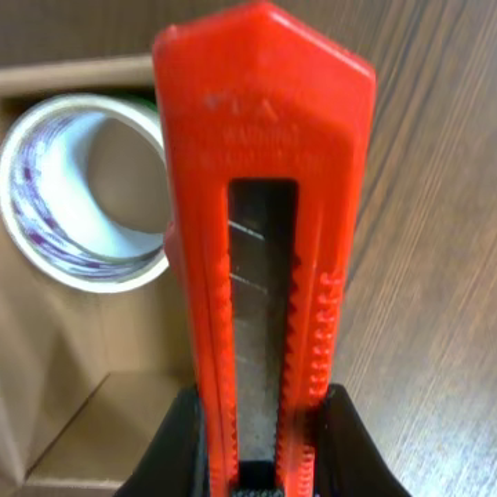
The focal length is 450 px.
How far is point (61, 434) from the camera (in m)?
0.248
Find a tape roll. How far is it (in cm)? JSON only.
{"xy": [101, 256], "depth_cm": 23.4}
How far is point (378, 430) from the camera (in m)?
0.308
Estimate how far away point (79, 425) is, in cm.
25.3
